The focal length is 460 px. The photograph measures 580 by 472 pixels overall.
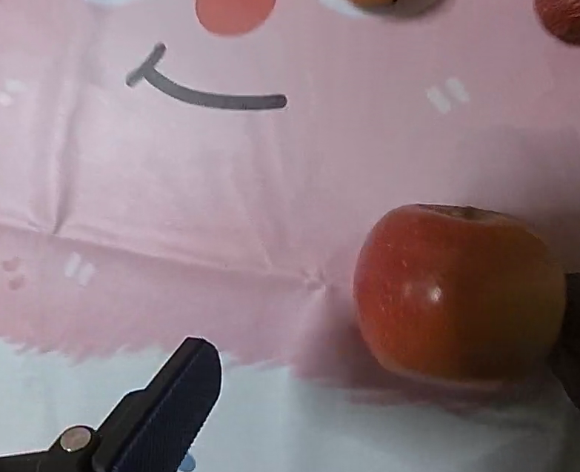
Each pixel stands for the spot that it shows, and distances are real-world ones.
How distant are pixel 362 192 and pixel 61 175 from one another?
0.133 metres

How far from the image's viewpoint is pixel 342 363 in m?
0.179

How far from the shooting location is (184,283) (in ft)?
0.602

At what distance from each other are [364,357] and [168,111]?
0.126 metres

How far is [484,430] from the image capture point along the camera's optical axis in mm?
176

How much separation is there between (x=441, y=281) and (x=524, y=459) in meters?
0.131

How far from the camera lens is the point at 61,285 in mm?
191

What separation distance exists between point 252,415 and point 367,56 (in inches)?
6.08

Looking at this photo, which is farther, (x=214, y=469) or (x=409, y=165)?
(x=214, y=469)

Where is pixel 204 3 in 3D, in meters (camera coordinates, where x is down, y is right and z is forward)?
(-0.094, -0.040, 0.171)

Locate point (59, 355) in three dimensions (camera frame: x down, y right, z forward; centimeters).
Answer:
(5.6, -11.4, 19.6)

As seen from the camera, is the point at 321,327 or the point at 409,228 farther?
the point at 321,327

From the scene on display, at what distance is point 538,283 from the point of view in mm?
113

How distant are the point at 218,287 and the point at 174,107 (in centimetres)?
7.4

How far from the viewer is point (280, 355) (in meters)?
0.182

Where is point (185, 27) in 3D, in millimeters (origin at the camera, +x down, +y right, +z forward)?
(-84, -47, 172)

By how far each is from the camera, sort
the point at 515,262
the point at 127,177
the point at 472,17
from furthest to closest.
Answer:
the point at 127,177 → the point at 472,17 → the point at 515,262

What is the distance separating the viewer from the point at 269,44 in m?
0.169

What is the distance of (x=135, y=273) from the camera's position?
186 millimetres

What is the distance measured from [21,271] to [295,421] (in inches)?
5.73

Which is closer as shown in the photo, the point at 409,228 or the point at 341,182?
the point at 409,228

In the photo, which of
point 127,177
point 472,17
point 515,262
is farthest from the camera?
point 127,177

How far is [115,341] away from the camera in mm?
191
